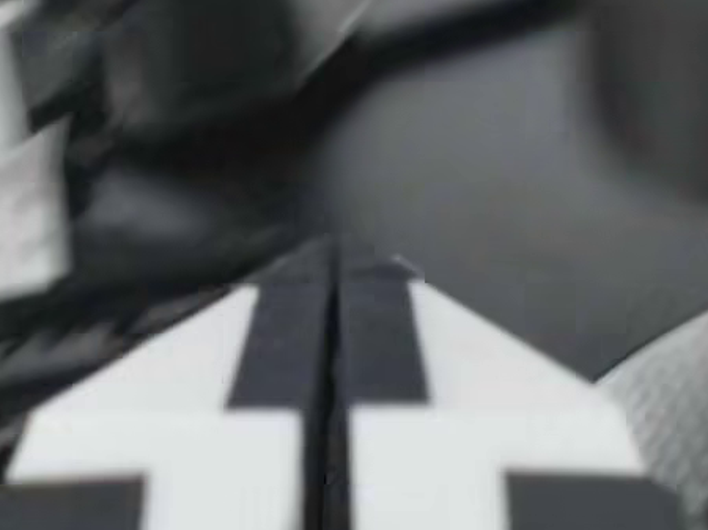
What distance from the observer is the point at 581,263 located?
489mm

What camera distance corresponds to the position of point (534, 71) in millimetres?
624

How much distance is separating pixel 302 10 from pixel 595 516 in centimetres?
63.9

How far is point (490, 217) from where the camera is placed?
0.529m

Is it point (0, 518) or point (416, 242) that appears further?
point (416, 242)

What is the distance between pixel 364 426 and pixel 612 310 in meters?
0.408

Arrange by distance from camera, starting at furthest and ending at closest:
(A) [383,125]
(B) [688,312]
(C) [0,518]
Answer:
1. (A) [383,125]
2. (B) [688,312]
3. (C) [0,518]

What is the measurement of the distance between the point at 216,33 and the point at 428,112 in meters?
0.138

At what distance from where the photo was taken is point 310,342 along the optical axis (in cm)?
8.6

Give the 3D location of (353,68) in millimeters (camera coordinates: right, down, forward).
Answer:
(-1, -132, 672)

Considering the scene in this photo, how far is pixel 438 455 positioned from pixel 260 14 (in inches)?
22.53

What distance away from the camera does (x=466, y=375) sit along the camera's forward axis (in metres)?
0.079

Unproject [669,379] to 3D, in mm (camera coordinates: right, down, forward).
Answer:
(120, 44, 384)

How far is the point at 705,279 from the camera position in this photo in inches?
18.37

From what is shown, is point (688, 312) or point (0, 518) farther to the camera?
point (688, 312)

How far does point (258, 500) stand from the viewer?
0.064 meters

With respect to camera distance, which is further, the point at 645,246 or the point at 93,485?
the point at 645,246

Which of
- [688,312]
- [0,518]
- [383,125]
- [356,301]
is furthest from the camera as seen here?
[383,125]

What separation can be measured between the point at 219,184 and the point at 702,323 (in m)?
0.306

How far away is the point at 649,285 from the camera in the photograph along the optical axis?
0.470 meters

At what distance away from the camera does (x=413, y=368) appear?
0.080 m

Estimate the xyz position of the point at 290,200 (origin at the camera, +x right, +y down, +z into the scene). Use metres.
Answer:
(-0.037, -0.037, 0.576)
